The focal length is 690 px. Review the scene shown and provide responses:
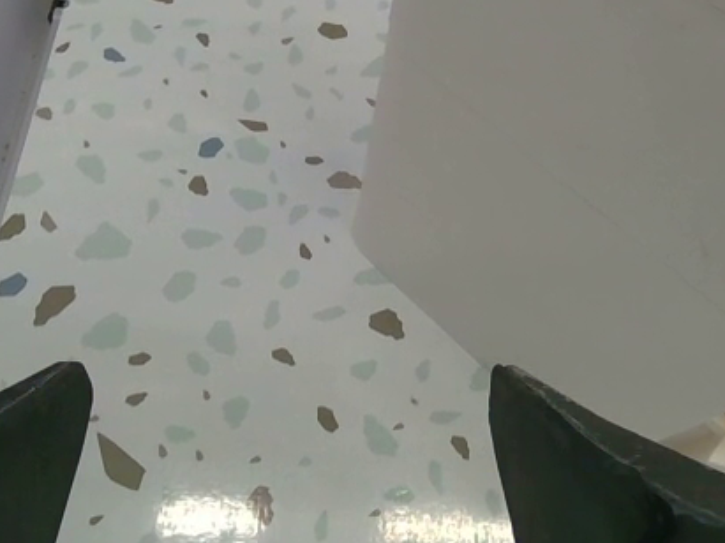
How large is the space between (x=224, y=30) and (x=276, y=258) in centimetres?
16.6

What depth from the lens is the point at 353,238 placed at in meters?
0.372

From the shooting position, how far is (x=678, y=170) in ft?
0.612

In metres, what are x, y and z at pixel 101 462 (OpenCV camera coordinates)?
(-0.122, 0.089, 0.315)

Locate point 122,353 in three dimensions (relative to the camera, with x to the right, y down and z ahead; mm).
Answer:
(-120, 41, 338)

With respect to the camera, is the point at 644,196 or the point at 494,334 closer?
the point at 644,196

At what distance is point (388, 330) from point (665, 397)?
0.139 m

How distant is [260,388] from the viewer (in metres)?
0.337

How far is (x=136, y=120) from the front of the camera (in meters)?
0.398

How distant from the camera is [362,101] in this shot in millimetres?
418

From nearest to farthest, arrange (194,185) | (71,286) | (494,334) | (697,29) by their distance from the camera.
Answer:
(697,29), (494,334), (71,286), (194,185)

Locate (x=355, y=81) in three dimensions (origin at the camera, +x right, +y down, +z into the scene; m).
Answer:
(-0.005, -0.117, 0.424)

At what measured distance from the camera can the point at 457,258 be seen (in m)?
0.302

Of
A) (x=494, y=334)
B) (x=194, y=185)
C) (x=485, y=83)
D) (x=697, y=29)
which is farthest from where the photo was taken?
(x=194, y=185)

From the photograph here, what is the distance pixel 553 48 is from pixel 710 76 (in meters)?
0.042

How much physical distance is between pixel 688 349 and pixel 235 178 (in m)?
0.250

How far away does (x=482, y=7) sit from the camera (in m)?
0.199

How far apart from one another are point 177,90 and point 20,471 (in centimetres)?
33.6

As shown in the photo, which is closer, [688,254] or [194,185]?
[688,254]

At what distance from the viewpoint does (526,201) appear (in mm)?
242

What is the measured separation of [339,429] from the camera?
0.332m

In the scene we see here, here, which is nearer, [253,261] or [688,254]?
[688,254]

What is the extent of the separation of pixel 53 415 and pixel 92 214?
0.877ft
